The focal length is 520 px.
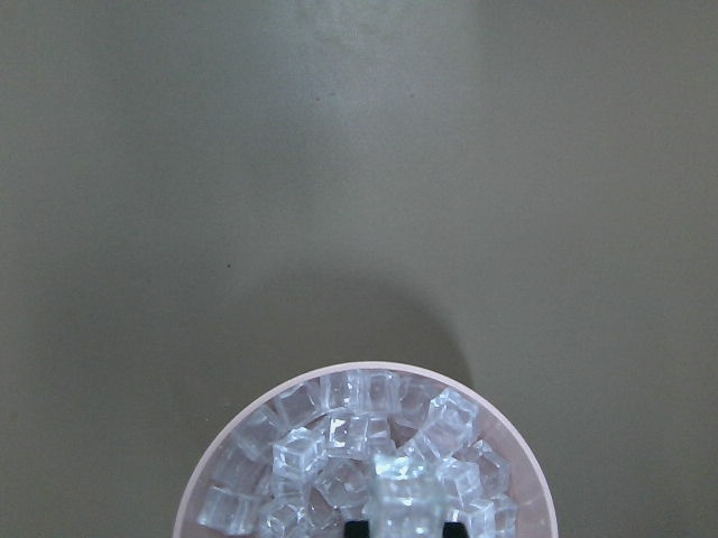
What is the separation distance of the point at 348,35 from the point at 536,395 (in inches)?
11.18

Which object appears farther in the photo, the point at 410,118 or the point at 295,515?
the point at 410,118

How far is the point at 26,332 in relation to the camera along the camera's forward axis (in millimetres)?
343

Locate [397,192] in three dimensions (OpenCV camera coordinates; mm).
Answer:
(26, -52, 360)

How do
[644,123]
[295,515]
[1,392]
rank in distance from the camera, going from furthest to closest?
[644,123] → [1,392] → [295,515]

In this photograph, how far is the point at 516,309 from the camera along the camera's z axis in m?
0.366

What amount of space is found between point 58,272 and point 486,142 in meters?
0.303

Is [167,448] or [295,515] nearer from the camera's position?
[295,515]

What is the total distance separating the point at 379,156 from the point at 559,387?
20.7 centimetres

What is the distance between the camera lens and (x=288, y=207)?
13.97 inches

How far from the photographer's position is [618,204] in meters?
0.371

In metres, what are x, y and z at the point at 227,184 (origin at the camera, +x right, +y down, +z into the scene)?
(-0.090, -0.056, 0.352)

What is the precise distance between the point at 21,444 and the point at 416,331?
27.4 centimetres

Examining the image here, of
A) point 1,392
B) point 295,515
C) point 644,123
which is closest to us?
point 295,515

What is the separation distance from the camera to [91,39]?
346 millimetres

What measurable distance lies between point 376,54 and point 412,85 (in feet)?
0.108

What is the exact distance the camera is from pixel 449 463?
296 millimetres

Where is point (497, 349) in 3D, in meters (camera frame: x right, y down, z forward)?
(0.096, 0.058, 0.365)

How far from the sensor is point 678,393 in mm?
374

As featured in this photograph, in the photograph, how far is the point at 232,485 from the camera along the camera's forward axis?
0.283 metres

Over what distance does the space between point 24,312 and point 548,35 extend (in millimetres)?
406

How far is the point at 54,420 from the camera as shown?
34.4 cm

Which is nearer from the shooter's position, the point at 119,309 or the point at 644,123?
the point at 119,309
